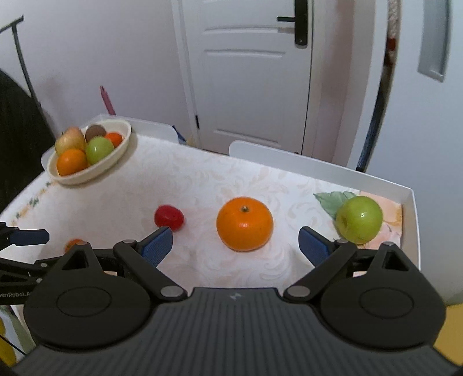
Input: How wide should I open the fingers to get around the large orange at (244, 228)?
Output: about 5.8 cm
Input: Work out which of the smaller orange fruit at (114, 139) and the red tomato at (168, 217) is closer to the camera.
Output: the red tomato
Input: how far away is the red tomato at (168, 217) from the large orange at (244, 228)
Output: about 9.1 cm
